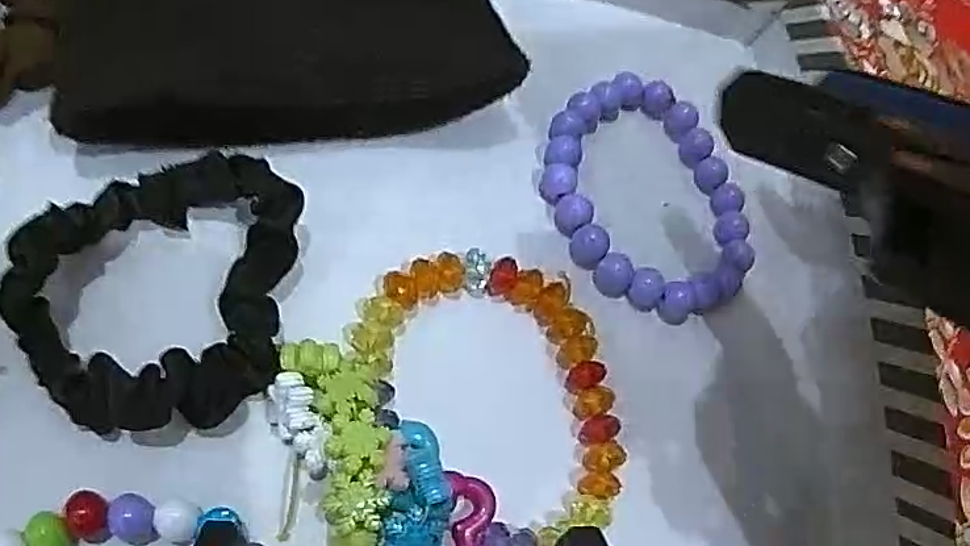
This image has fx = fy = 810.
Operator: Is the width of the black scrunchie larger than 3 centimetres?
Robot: Yep.
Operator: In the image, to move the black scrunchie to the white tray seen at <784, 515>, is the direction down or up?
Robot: Down.
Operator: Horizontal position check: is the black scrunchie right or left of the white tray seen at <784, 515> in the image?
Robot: Left.
